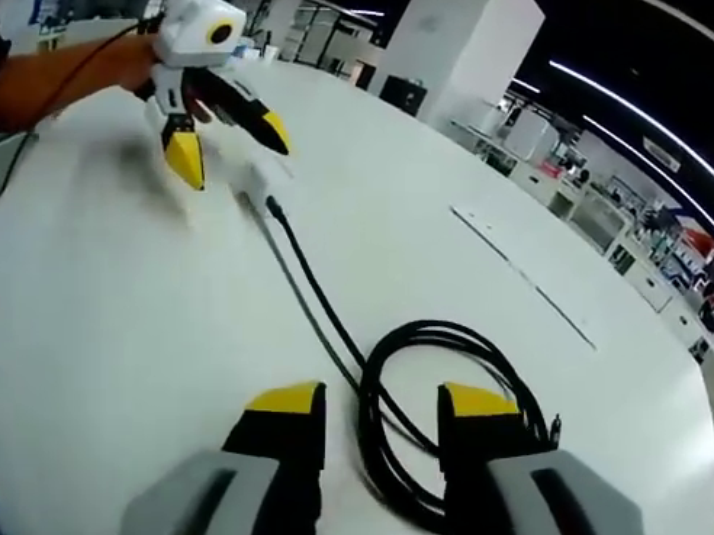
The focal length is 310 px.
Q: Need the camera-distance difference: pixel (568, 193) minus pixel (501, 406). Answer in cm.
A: About 176.0 centimetres.
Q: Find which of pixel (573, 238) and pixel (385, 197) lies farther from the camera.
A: Pixel (573, 238).
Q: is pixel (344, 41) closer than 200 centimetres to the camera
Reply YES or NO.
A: NO.
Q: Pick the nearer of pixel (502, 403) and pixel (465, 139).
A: Pixel (502, 403).
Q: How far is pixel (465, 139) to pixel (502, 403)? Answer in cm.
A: About 288.8 centimetres.
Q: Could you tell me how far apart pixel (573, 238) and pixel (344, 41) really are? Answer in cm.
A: About 667.6 centimetres.
